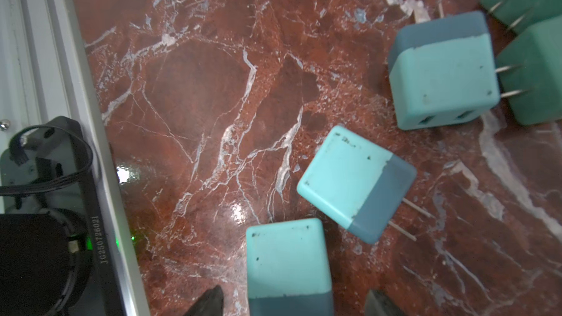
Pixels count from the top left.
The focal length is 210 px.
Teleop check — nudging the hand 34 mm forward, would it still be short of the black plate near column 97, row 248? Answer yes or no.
Yes.
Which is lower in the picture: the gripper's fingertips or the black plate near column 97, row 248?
The gripper's fingertips.
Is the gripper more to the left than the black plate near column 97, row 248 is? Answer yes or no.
No.
